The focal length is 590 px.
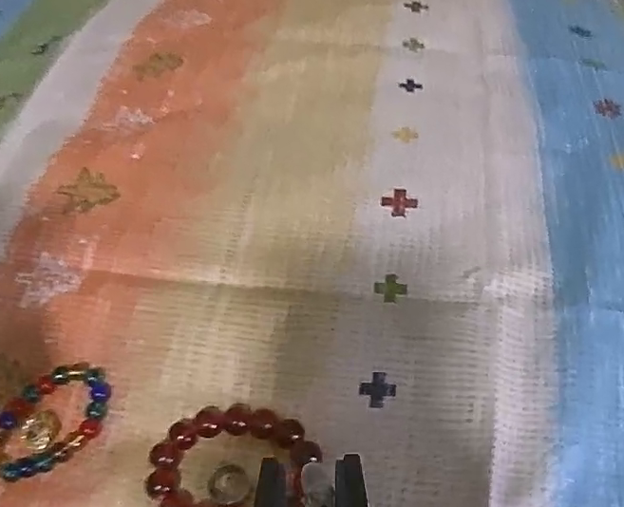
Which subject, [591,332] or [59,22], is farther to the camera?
[59,22]

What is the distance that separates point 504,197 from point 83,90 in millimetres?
318

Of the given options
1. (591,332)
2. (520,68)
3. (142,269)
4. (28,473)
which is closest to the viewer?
(28,473)

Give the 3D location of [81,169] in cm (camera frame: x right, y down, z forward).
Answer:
(-15.1, -5.9, 36.2)

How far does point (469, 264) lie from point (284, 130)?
150 millimetres

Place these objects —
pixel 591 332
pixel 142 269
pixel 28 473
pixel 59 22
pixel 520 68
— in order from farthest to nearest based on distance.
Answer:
1. pixel 59 22
2. pixel 520 68
3. pixel 142 269
4. pixel 591 332
5. pixel 28 473

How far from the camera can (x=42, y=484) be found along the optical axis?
0.756 feet

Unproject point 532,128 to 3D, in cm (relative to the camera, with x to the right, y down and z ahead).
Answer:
(14.2, -8.5, 35.6)

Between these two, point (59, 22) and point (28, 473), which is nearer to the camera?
point (28, 473)

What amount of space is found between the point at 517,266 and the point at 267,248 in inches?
5.14

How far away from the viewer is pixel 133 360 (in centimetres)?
27.3

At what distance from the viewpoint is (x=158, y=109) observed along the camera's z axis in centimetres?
39.5

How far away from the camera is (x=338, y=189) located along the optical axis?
1.088 feet

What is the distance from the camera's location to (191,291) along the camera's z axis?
11.65 inches

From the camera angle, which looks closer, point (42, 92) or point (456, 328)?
point (456, 328)

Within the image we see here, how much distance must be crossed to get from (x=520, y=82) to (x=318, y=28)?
6.39 inches

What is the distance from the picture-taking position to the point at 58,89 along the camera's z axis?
42.9cm

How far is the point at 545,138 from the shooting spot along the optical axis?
35.0 cm

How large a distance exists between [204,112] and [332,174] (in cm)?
10.9

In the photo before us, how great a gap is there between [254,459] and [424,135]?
22.2 centimetres

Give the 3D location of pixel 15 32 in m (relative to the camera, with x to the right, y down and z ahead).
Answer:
(-0.300, -0.237, 0.516)

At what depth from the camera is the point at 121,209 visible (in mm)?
337

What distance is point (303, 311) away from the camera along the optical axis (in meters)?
0.282
